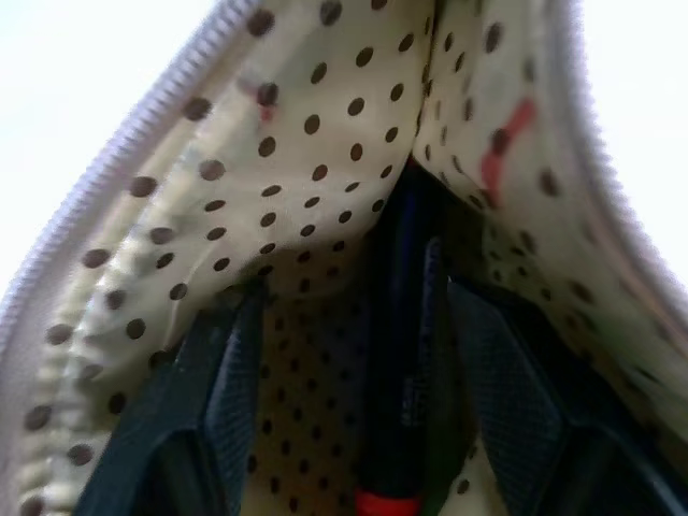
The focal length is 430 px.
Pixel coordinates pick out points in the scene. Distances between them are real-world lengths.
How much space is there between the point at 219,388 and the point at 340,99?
5.4 centimetres

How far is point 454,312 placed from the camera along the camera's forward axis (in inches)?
4.01

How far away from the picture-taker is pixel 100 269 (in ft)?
0.216

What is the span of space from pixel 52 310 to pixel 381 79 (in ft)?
0.222

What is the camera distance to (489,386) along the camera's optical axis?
78 mm

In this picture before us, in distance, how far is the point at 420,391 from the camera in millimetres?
116

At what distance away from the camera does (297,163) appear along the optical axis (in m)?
0.081

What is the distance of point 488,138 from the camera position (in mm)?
68

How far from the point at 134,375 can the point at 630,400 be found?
3.15 inches

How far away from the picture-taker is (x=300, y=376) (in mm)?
123

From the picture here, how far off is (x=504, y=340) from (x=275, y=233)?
50 mm

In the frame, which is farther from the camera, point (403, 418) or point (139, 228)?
point (403, 418)

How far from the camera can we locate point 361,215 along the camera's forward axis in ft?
0.348

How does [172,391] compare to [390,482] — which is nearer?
[172,391]

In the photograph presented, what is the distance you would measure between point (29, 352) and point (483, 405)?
7.8cm

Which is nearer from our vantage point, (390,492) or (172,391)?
(172,391)

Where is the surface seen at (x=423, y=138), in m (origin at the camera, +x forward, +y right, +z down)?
(0.096, 0.019, -0.027)

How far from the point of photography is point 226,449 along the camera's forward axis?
6.4 centimetres

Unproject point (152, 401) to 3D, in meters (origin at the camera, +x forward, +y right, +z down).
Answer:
(0.061, -0.027, 0.021)

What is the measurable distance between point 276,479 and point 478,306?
0.077 metres

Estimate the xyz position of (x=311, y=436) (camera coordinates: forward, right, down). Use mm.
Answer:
(122, -8, 52)
